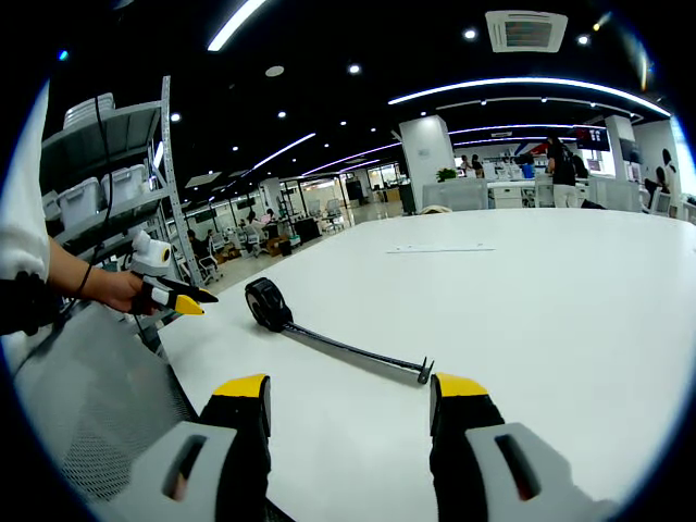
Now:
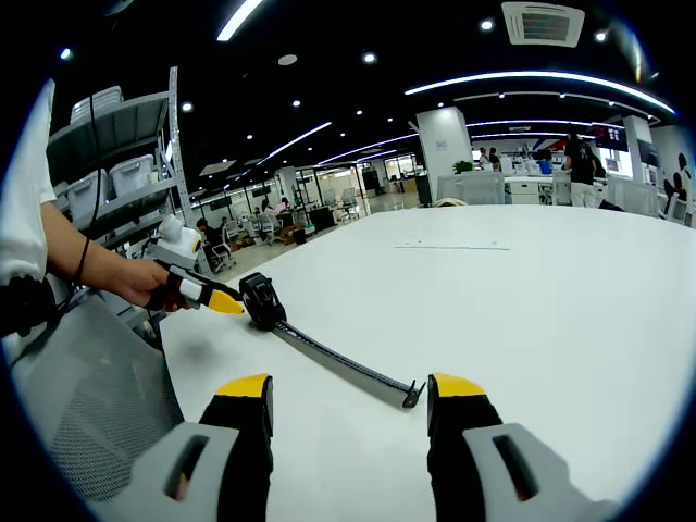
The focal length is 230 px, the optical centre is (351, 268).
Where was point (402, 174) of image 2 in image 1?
[386, 183]
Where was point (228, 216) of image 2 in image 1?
[214, 229]
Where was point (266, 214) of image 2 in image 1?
[252, 226]
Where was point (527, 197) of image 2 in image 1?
[511, 201]
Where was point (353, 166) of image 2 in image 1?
[337, 177]
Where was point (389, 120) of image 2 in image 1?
[373, 130]
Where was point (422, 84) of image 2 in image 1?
[405, 93]
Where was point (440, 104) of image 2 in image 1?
[423, 113]
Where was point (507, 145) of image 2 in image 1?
[489, 151]
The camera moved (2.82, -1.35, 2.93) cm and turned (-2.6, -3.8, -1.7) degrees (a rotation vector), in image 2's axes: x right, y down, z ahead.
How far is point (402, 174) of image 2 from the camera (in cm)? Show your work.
In image 1: (386, 183)
Lens distortion: too large to triangulate
Estimated depth ≈ 519.5 cm
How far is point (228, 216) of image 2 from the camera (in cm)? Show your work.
In image 1: (214, 229)
Lens distortion: too large to triangulate
Estimated depth ≈ 509.4 cm
